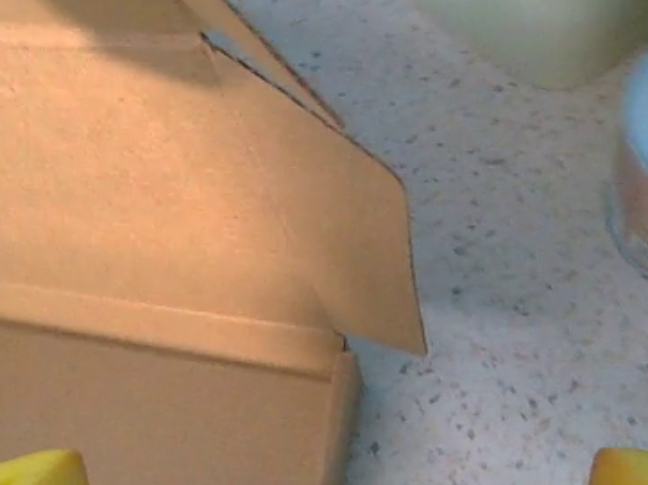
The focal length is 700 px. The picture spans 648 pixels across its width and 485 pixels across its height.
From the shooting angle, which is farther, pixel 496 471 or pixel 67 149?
pixel 496 471

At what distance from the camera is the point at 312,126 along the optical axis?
139 mm

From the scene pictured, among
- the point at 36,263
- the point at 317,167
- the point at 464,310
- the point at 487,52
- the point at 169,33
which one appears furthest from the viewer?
the point at 487,52

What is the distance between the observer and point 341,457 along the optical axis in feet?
0.809

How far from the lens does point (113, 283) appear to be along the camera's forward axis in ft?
0.783

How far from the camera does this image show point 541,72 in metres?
0.299

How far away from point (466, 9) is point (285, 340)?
0.166 metres

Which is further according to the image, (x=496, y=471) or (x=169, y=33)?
(x=496, y=471)

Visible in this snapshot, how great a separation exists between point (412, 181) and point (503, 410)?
10.4cm

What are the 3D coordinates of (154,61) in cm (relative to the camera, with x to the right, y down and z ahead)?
(-3.1, -3.4, 13.0)

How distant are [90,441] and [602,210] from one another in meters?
0.223

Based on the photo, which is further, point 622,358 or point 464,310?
point 464,310

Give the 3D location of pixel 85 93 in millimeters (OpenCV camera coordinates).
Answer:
(-50, -31, 145)

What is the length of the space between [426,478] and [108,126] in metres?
0.167

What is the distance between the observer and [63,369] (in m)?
0.296

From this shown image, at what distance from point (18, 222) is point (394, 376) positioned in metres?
0.143

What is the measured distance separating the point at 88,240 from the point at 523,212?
0.555 ft

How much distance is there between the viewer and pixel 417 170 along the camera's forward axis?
30.5 cm

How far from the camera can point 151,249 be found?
206 mm

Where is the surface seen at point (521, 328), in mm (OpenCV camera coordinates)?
(74, 32, 264)

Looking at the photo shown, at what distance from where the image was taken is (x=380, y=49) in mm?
339

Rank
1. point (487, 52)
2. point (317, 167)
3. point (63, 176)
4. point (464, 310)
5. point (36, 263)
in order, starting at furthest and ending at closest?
point (487, 52)
point (464, 310)
point (36, 263)
point (63, 176)
point (317, 167)

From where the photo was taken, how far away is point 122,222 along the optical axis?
0.194m
